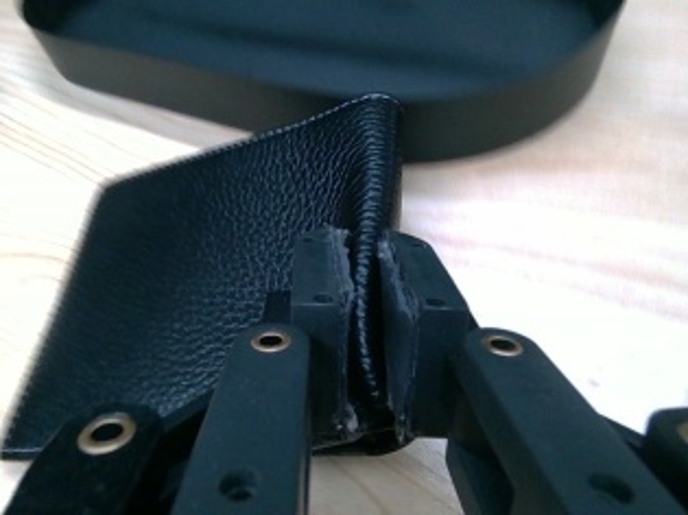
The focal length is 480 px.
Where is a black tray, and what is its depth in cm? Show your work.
Location: (245, 60)
Endpoints: (64, 76), (595, 76)
Size in pixels = 595 − 64 = 531 px
Real size ≈ 23.8 cm
Distance = focal length × real size / size in pixels = 480 × 23.8 / 531 = 21.5 cm
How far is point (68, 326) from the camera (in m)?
0.135
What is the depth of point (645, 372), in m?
0.117
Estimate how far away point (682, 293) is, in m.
0.128
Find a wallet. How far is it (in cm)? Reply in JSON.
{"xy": [180, 276], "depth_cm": 12.8}
